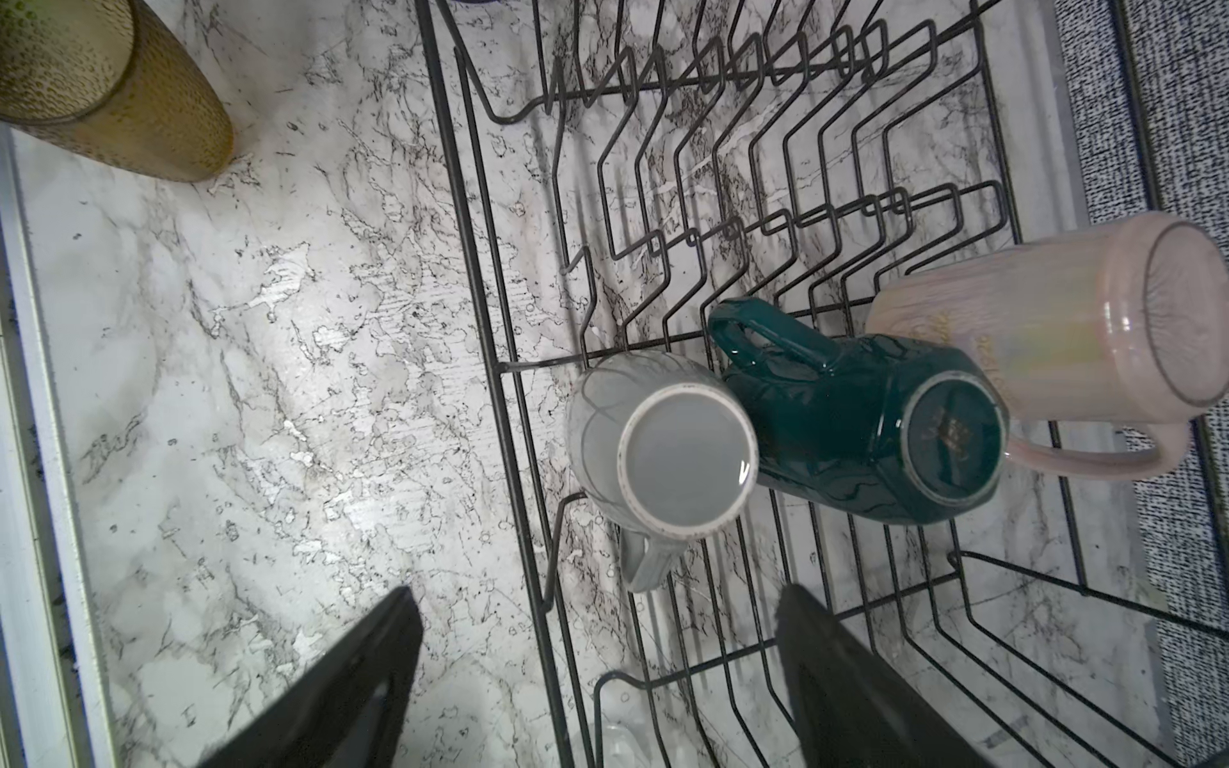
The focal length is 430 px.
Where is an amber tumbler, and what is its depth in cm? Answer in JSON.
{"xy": [134, 102], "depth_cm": 17.3}
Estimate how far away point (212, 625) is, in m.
0.24
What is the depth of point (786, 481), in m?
0.21
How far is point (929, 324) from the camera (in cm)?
23.7
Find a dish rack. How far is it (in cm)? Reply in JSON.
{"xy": [689, 89], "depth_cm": 30.2}
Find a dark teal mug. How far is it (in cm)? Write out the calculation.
Location: (877, 414)
Opposite edges: (827, 504), (869, 335)
Apparent span = √((869 - 827)² + (504 - 335)²) = 174 px
True span ≈ 7.0 cm
Depth = focal length × true span / apparent span = 430 × 7.0 / 174 = 17.3 cm
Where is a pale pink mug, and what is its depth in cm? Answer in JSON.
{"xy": [1090, 315], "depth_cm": 18.0}
